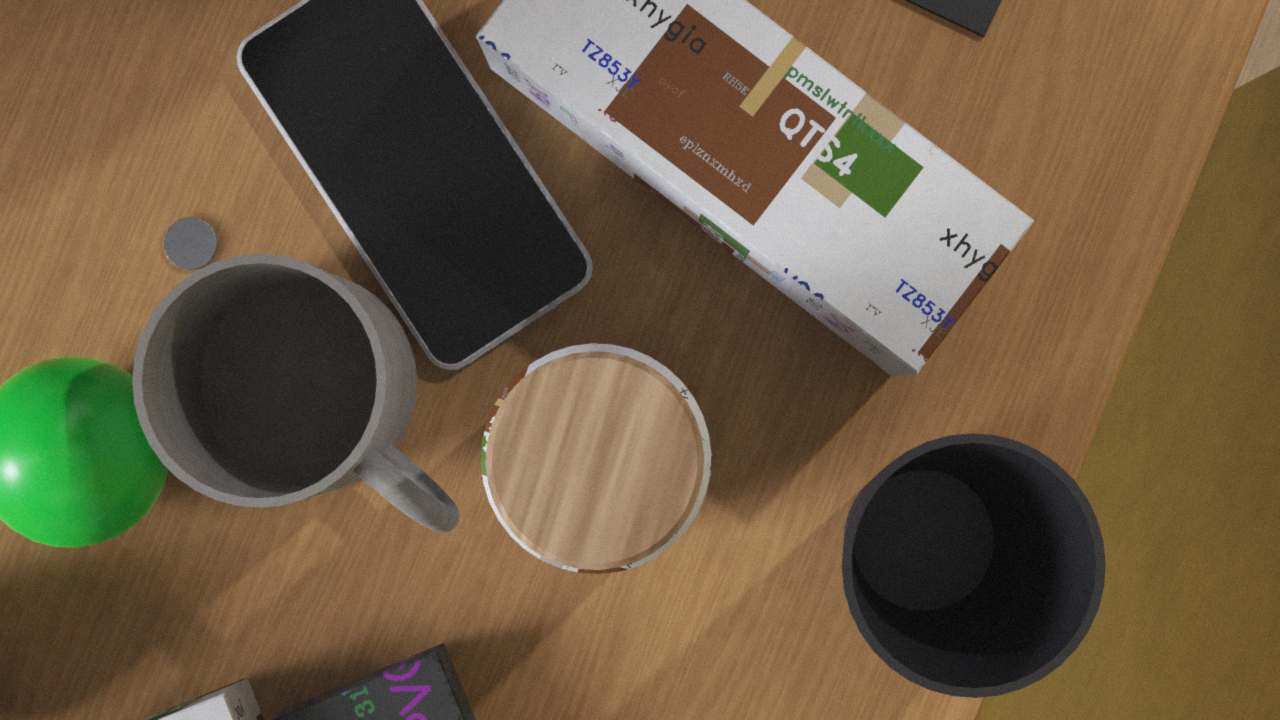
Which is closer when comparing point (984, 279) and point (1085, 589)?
point (1085, 589)

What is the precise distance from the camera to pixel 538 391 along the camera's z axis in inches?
22.46

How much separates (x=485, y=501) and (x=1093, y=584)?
0.743 feet

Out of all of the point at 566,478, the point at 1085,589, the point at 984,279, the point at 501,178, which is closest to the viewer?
the point at 566,478

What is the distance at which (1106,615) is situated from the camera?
4.287 ft

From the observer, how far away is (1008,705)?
146.8 centimetres

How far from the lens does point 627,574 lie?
0.714 meters

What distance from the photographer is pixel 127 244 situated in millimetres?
717

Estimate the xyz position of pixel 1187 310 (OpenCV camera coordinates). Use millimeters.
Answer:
(398, -36, 1419)

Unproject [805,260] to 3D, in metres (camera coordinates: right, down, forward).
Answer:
(0.055, -0.033, 0.649)

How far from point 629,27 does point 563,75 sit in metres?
0.027

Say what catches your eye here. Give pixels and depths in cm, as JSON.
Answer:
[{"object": "box", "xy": [769, 159], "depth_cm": 65.0}, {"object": "phone", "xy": [416, 170], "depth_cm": 70.9}]

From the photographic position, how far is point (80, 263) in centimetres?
71.6

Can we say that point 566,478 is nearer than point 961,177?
Yes

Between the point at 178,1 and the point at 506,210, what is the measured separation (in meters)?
0.144

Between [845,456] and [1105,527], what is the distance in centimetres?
73.7

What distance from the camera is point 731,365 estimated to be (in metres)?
0.716

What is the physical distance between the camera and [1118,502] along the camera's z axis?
4.569 ft
